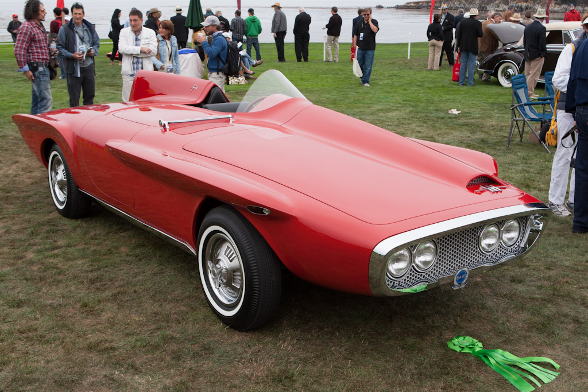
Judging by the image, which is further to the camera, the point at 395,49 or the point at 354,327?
the point at 395,49

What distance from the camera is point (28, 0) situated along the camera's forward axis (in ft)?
24.5

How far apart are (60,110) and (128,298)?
2.36m

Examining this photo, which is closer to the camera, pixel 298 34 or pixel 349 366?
pixel 349 366

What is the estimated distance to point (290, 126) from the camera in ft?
12.4

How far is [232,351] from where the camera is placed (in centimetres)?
290

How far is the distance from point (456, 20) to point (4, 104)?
13.9 metres

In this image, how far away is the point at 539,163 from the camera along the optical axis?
691cm

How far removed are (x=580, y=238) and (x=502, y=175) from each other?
198 centimetres

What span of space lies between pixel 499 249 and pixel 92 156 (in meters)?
2.99

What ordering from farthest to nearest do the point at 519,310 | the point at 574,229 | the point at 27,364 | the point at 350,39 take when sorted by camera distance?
the point at 350,39
the point at 574,229
the point at 519,310
the point at 27,364

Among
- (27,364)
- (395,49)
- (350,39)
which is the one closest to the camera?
(27,364)

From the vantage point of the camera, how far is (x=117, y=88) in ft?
43.1

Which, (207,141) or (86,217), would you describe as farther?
(86,217)

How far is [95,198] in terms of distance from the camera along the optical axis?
435cm

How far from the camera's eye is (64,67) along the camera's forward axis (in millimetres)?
8102

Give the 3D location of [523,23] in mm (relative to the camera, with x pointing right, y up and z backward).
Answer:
(6810, 5131, -16047)

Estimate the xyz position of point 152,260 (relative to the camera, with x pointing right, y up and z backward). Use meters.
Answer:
(-1.06, -0.48, -4.04)

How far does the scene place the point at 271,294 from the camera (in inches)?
114

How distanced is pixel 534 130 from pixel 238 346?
20.4 feet

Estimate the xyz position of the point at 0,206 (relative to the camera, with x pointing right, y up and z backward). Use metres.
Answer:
(-2.81, -0.10, -5.17)

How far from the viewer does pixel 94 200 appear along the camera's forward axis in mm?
4438

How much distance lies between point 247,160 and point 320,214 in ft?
2.35
